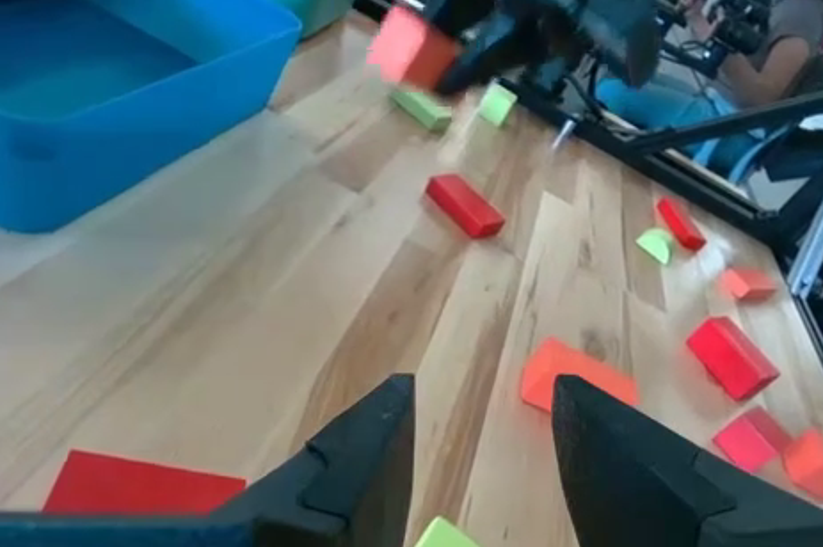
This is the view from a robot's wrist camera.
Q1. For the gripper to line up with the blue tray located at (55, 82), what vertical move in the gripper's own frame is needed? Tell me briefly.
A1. 6.4 cm up.

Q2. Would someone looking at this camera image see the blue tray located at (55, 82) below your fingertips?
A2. No.

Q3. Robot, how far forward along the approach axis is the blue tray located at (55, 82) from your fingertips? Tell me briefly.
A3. Roughly 28.2 cm.

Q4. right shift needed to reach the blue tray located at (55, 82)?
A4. no

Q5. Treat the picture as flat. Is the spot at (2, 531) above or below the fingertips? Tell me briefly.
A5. The spot at (2, 531) appears below the fingertips in the picture.

